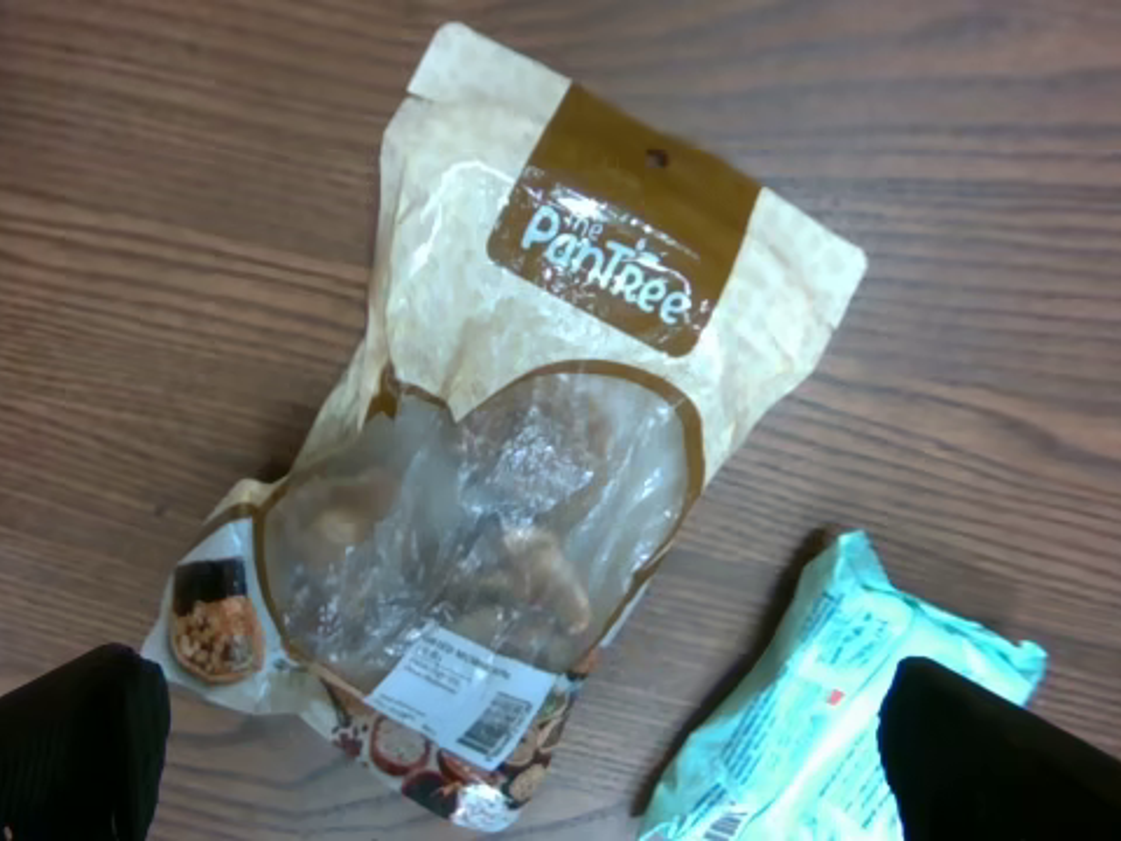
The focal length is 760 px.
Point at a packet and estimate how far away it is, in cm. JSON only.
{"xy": [610, 293], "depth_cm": 22.5}
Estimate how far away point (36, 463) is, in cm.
26.2
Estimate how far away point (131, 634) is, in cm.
26.6
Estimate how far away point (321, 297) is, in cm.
25.5
